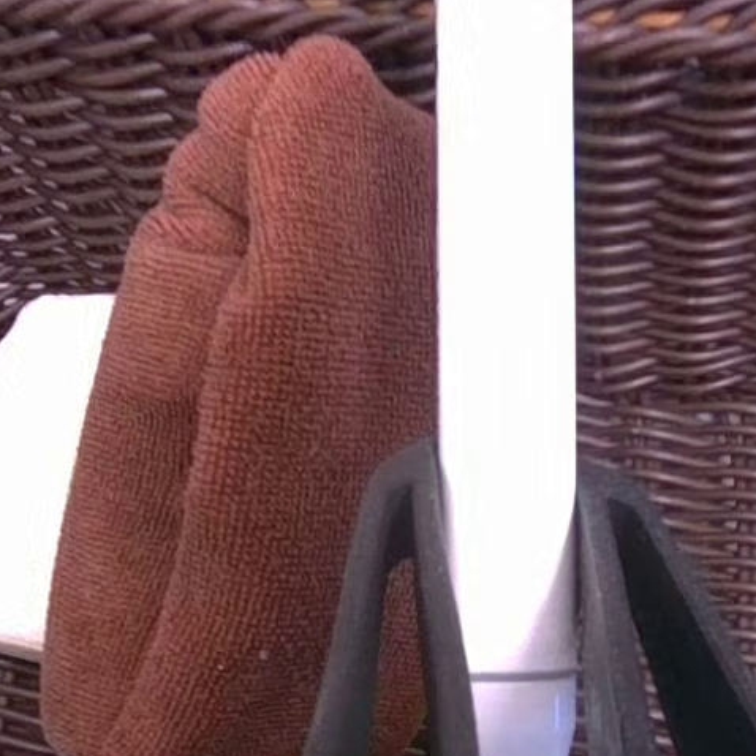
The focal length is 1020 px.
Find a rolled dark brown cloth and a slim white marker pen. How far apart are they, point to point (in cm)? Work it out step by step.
Rolled dark brown cloth: at (242, 449), depth ≈ 15.6 cm
Slim white marker pen: at (502, 261), depth ≈ 12.6 cm
Difference in the image plane ≈ 4.3 cm
Depth difference = 15.6 - 12.6 = 3.0 cm
Total distance = √(difference in the image plane² + depth difference²) = √(4.3² + 3.0²) = 5.2 cm
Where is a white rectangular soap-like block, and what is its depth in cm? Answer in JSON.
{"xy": [11, 483], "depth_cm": 22.7}
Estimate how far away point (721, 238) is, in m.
0.222
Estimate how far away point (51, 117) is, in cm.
22.1
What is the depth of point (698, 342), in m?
0.250
